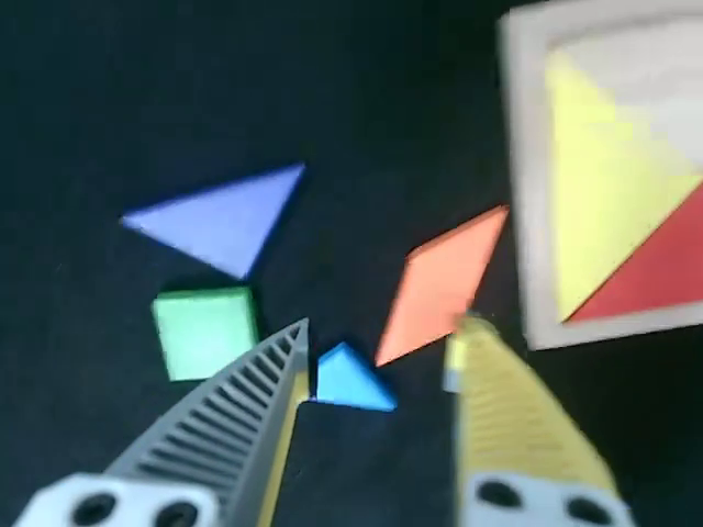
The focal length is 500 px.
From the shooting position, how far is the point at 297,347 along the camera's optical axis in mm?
112

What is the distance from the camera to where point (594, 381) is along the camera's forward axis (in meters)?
0.202

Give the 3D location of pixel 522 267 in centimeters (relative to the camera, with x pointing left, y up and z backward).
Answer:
(-6.6, -0.4, -18.2)

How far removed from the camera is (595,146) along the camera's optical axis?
16.2 cm

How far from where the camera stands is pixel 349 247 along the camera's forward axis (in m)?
0.179

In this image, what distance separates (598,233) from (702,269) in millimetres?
42

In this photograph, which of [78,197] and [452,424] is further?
[452,424]

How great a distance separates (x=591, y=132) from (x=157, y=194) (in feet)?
0.473

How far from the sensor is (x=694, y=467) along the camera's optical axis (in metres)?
0.220

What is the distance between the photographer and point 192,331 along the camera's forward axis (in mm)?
184

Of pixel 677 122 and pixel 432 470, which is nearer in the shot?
pixel 677 122

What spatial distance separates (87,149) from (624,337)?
205 mm

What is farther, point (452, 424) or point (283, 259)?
point (452, 424)

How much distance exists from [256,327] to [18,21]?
0.124m

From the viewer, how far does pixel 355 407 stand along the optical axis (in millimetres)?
205

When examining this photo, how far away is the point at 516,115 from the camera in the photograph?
16.0 centimetres

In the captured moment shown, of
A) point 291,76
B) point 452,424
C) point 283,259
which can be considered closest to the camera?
point 291,76

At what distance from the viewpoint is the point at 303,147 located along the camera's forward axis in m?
0.165

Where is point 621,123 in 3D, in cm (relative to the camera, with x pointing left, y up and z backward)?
(-8.9, 4.3, -16.0)

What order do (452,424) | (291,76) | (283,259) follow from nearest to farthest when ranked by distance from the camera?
(291,76) → (283,259) → (452,424)

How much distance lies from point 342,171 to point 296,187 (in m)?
0.017

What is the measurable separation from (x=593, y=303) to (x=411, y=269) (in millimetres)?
68

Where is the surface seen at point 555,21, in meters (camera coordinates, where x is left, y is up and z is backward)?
(-0.064, 0.070, -0.150)
